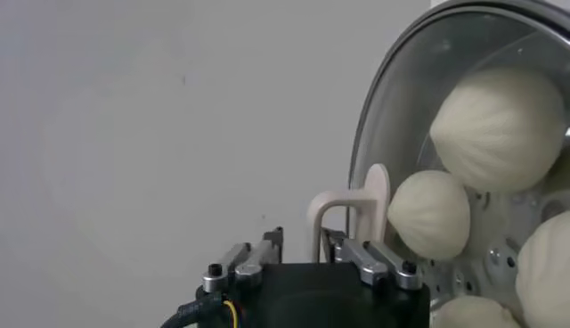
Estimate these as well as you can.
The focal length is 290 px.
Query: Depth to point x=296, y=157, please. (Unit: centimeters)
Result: 50.1 centimeters
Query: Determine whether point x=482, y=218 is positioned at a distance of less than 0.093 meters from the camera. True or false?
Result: false
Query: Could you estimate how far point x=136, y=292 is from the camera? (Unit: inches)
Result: 20.6 inches
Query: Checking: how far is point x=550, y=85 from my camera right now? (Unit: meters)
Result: 0.165 meters
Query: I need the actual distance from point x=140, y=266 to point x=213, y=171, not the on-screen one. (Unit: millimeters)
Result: 218 millimeters
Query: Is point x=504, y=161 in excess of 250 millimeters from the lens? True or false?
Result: false
